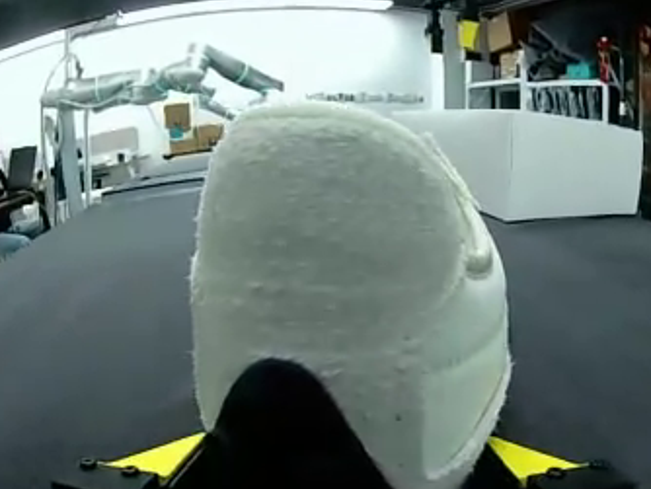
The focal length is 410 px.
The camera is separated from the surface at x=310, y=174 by 7.3 centimeters.
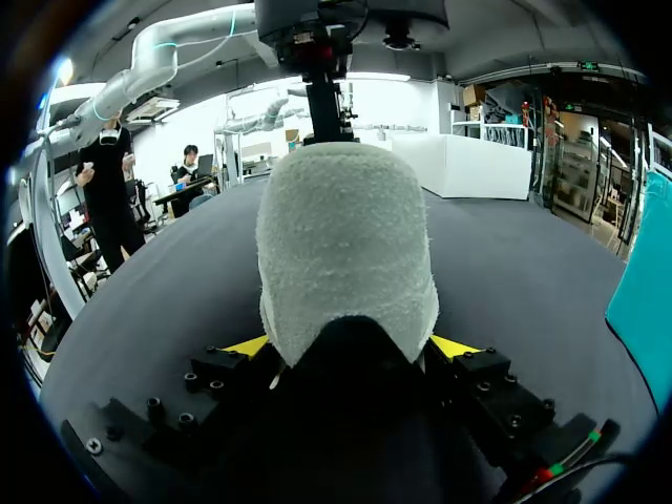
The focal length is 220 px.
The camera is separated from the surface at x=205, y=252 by 26.7 centimeters.
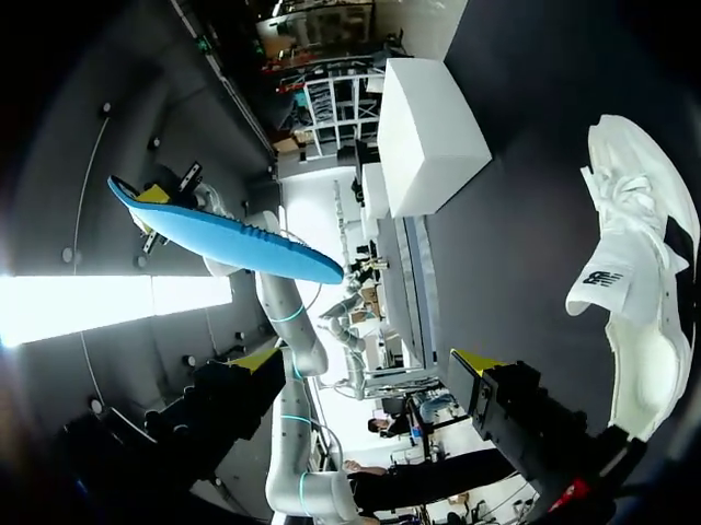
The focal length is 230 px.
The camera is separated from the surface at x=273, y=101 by 249.0 centimeters.
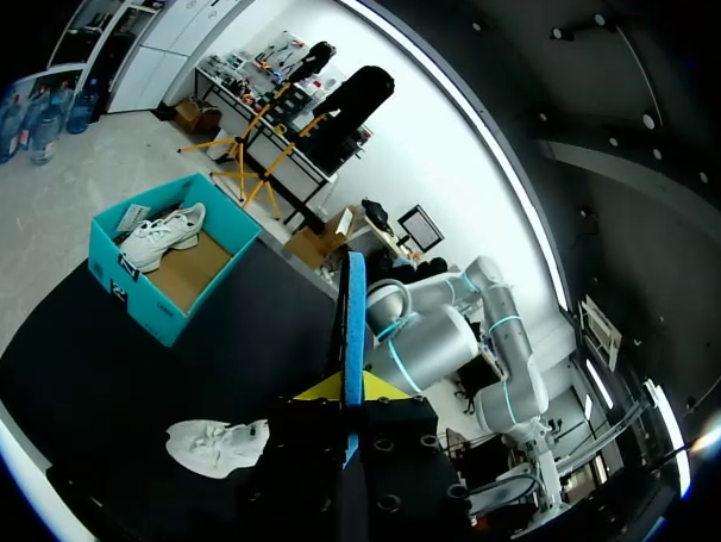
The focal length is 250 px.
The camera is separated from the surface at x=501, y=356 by 52.0 centimeters.
